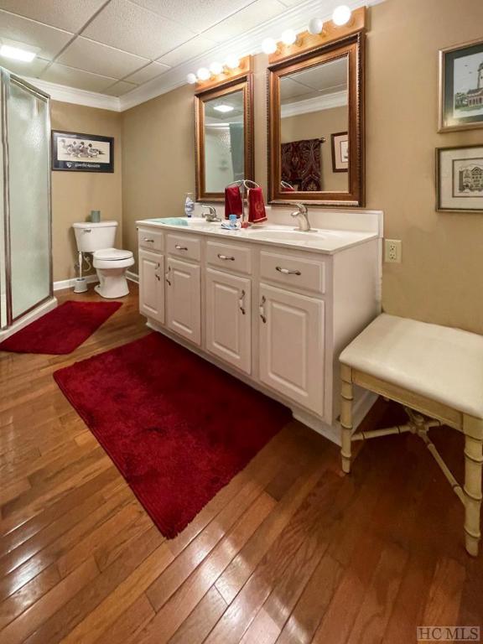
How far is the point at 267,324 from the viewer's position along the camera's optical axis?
181 centimetres

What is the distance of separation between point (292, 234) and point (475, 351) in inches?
43.1

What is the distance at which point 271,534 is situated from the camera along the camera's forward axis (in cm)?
124

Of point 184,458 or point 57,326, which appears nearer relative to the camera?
point 184,458

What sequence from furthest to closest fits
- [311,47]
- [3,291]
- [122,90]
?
1. [122,90]
2. [3,291]
3. [311,47]

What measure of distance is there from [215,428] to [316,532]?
69 cm

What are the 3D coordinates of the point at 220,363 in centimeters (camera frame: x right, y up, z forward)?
(-14, -26, 234)

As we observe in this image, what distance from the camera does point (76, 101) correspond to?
3850 millimetres

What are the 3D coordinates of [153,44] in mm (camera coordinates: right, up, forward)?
(-623, 1978, 2625)

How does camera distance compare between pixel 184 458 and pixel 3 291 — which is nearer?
pixel 184 458

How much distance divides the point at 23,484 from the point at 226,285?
1288 millimetres

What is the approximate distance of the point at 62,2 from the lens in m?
2.12

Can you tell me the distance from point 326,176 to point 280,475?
1.60 m

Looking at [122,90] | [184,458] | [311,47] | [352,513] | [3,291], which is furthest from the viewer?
[122,90]

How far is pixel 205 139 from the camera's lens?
2.91 metres

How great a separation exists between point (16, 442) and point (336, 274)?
1609 millimetres

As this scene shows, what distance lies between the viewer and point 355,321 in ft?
5.67

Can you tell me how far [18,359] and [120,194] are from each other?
8.50 feet

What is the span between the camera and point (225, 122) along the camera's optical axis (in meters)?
2.70

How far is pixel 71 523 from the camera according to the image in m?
1.27

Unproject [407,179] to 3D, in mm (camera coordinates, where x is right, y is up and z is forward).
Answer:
(801, 688, 1775)

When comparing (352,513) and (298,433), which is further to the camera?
(298,433)

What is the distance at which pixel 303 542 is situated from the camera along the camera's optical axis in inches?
47.4
